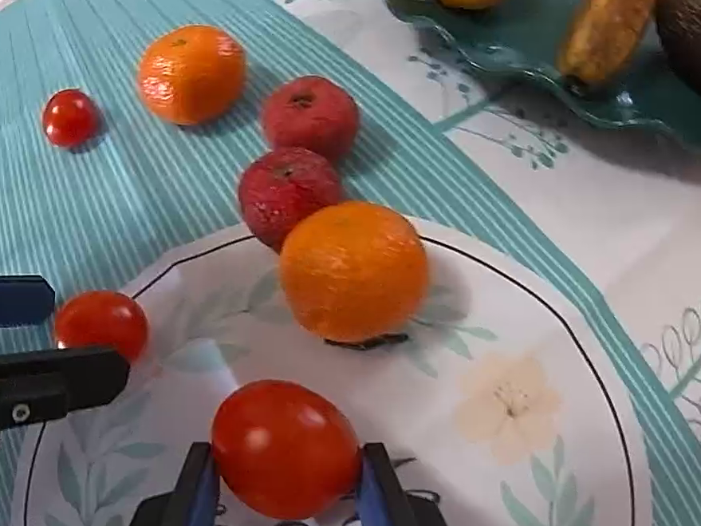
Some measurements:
Q1. If the dark green plate at (513, 41) were pushed directly toward the centre of the photo, which way would it move in the image, left or right?
A1. left

Q2. With scissors working down from the picture's top, which of the bigger tomato at (286, 451) or the orange at (353, 264) do they reach first?
A2. the orange

